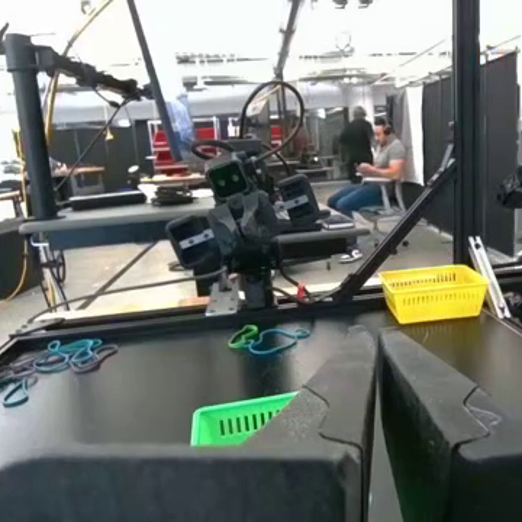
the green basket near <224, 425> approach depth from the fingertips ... 24 cm
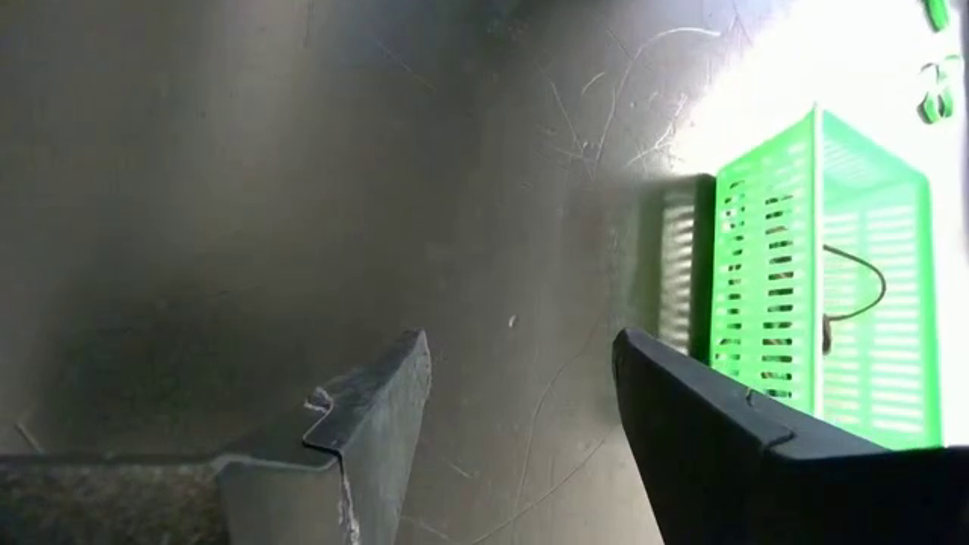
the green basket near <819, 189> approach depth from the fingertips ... 10 cm
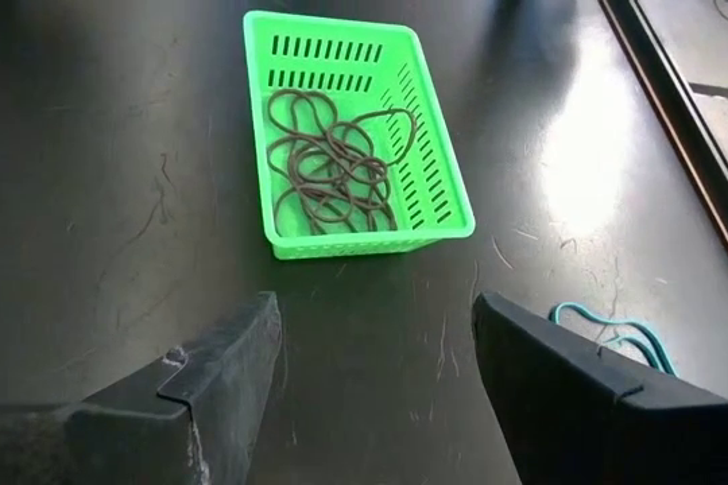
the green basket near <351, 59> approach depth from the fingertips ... 23 cm
